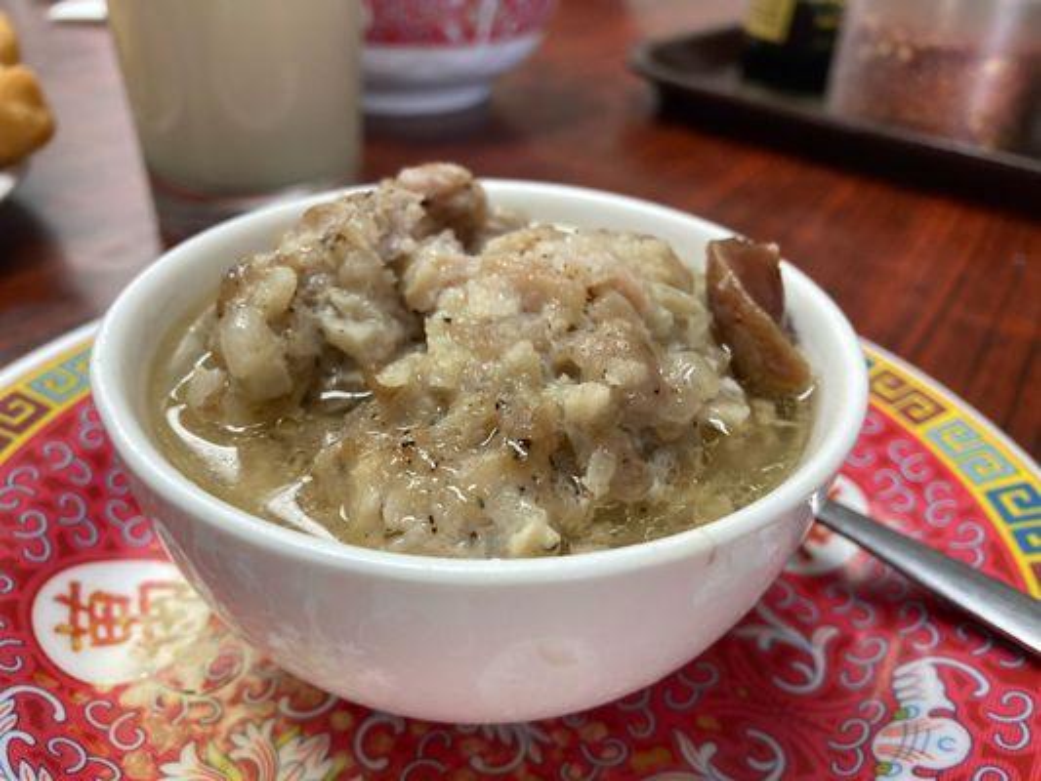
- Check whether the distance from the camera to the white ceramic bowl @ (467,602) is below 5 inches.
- no
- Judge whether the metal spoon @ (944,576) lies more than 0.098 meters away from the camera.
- yes
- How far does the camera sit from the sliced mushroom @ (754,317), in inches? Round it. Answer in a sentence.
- The camera sees the sliced mushroom @ (754,317) at a depth of 9 inches.
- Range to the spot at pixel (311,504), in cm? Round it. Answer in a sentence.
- From the lens, the spot at pixel (311,504) is about 21 centimeters away.
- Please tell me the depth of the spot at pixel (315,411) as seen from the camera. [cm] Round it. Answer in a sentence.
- The spot at pixel (315,411) sits 22 centimeters from the camera.
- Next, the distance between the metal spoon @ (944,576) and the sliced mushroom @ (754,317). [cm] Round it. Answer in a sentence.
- The estimated distance from the sliced mushroom @ (754,317) to the metal spoon @ (944,576) is 5 centimeters.
